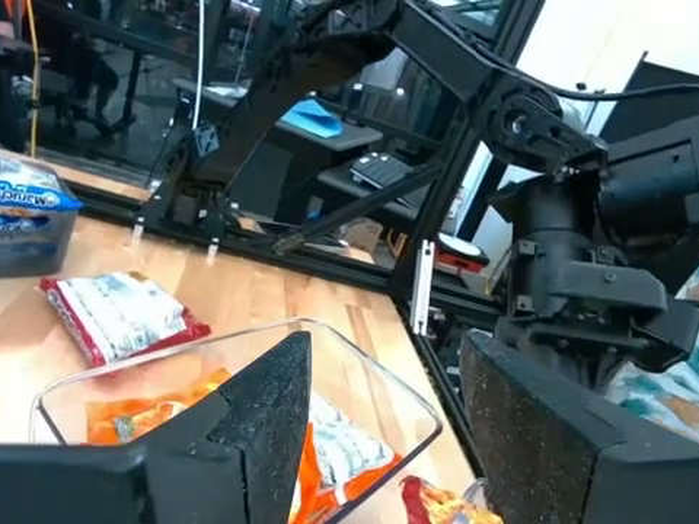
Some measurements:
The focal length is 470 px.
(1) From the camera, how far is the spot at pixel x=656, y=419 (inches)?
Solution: 87.5 inches.
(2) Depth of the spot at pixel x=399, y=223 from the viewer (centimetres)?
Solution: 107.5 centimetres.
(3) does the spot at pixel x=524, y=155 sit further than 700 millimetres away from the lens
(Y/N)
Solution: N.
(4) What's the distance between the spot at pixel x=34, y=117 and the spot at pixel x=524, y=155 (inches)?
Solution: 92.5 inches.
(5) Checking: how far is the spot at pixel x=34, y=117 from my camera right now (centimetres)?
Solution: 204.2 centimetres.
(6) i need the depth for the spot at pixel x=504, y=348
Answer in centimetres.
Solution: 9.6 centimetres.
